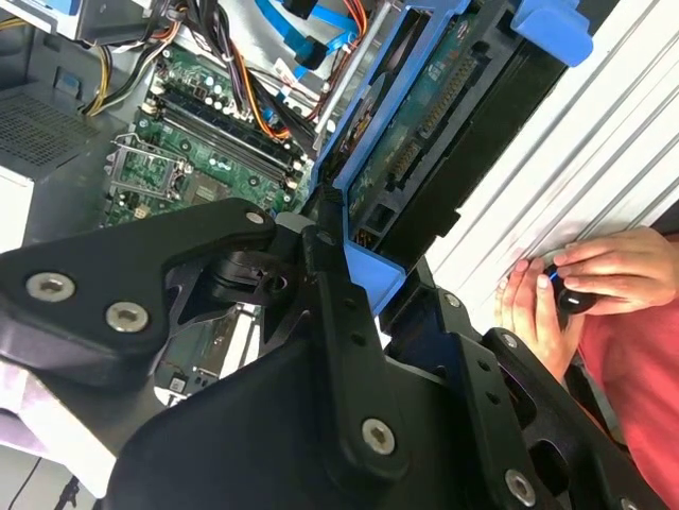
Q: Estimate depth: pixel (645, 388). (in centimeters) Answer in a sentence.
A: The depth of pixel (645, 388) is 62.8 centimeters.
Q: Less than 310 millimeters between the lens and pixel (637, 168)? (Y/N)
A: N
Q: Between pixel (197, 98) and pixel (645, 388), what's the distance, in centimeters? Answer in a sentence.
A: Pixel (197, 98) and pixel (645, 388) sit about 72.9 centimeters from each other.
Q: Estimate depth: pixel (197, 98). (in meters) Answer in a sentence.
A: Pixel (197, 98) sits 0.386 meters from the camera.
